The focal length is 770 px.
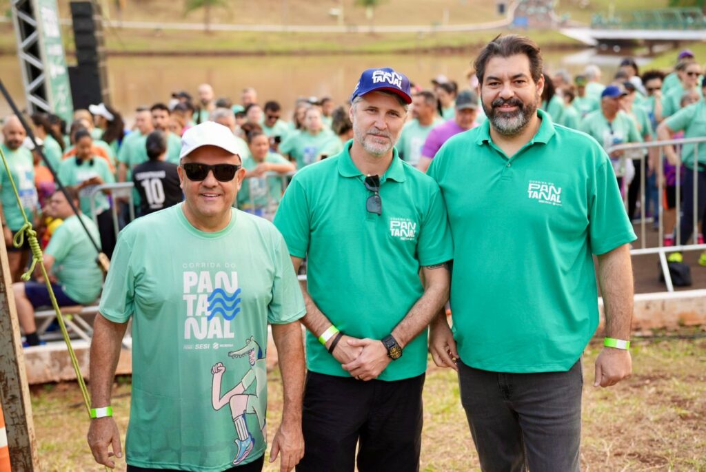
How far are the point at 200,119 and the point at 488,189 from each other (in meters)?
11.0

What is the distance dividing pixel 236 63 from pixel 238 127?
57191 millimetres

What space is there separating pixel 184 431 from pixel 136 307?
0.50m

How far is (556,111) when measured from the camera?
32.6 feet

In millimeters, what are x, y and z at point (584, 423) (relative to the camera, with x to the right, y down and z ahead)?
(1550, 1257, 5176)

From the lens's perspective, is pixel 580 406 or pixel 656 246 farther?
pixel 656 246

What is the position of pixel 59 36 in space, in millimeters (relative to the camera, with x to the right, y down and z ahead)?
(-5212, -3540, 13719)

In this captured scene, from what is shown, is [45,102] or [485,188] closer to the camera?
[485,188]

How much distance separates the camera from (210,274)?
2857 millimetres

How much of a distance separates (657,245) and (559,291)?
6418mm

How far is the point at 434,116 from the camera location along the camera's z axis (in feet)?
31.2

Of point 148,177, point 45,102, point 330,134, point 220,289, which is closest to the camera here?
point 220,289

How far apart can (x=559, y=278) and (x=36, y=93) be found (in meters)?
12.7

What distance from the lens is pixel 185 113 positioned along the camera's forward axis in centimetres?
1185

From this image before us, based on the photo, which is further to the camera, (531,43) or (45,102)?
(45,102)

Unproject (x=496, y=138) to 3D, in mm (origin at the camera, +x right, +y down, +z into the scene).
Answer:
(604, -412, 3246)

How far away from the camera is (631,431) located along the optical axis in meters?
4.99

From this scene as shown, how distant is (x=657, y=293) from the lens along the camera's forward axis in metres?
7.17

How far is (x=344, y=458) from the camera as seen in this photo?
3262 mm

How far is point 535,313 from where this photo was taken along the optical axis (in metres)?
3.12

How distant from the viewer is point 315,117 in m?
9.70

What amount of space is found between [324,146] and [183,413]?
6.95 m

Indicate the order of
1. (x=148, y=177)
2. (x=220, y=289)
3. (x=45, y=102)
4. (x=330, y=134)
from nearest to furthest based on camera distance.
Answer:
(x=220, y=289) < (x=148, y=177) < (x=330, y=134) < (x=45, y=102)
